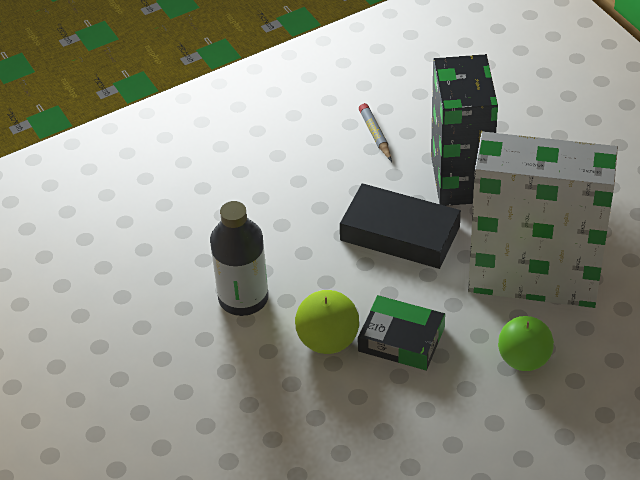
What's the depth to the box at (401, 332) in feet? A rough figure will do. 6
Where along the depth axis is the spot at pixel (399, 77), counting from the camera in feet? A rough figure will do. 7
How far does the camera sit from the marker at (375, 129) in feet? A rough figure will do. 6
What's the spatial distance between the spot at pixel (181, 418) and the spot at pixel (438, 331) in feet? A rough figure will do. 1
In terms of distance to the camera, which is greater: the spot at pixel (181, 418) or the spot at pixel (598, 1)? spot at pixel (598, 1)
Let me check the distance from the marker at (375, 129) to the box at (401, 332). Give it in feet. A rough figure will do. 1
What depth would a depth sensor at the camera report for the spot at pixel (438, 331) in feet? A rough figure will do. 6
